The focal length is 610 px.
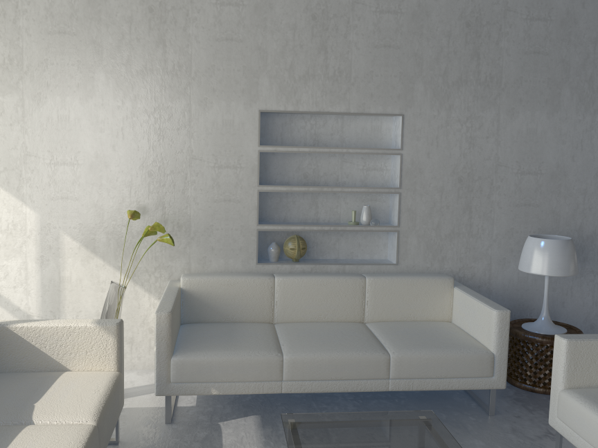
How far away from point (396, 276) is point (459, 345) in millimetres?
643

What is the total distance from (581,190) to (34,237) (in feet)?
11.7

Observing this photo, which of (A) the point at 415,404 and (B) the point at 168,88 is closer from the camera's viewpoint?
(A) the point at 415,404

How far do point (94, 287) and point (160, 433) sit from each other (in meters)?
1.18

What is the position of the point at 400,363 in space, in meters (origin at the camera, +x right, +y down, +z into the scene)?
(0.54, 0.74, 3.26)

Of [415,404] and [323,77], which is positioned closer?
[415,404]

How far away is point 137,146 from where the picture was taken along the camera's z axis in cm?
379

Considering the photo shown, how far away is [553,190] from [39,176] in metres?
3.33

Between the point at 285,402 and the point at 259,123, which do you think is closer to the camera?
the point at 285,402

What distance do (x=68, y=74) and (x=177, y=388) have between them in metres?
1.98

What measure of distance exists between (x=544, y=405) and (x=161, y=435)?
7.06ft

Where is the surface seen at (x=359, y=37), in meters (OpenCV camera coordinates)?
(0.38, -1.18, 3.88)

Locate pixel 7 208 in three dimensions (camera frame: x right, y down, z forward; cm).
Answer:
(-178, -10, 374)

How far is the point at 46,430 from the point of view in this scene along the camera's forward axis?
224cm

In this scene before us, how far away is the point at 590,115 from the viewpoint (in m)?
4.12

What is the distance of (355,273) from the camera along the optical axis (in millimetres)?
4044

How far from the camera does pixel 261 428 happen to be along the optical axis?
3.15 metres

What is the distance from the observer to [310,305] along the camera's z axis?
3786mm

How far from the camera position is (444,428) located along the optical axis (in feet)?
9.11

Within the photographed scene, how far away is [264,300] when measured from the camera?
375 centimetres

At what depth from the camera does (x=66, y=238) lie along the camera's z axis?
380 centimetres
